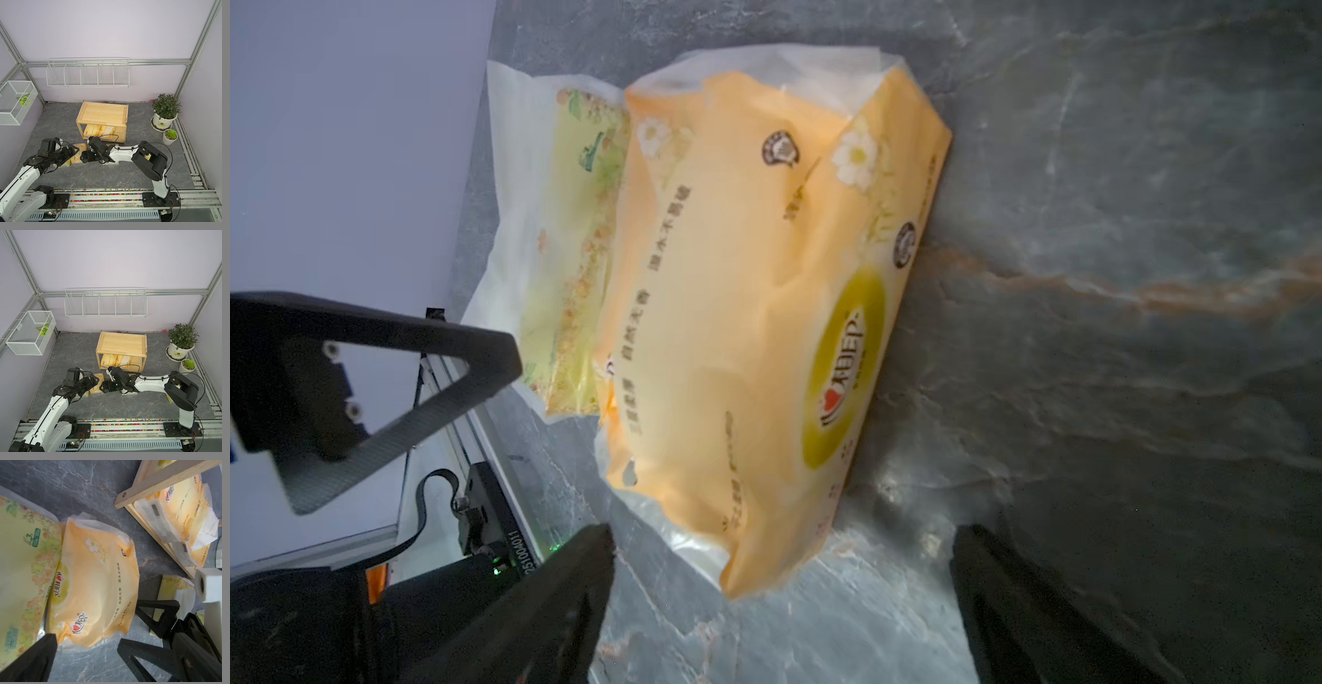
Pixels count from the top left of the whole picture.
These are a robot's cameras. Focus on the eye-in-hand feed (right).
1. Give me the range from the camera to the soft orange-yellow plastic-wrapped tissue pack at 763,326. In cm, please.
7.8 centimetres.
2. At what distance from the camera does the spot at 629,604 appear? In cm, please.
19.2 centimetres.
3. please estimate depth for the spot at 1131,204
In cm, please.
8.2 centimetres.
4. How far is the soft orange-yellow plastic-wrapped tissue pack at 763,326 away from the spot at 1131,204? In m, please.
0.083 metres.
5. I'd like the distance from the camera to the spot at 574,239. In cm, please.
15.4 centimetres.
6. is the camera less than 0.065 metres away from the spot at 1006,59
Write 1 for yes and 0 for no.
0
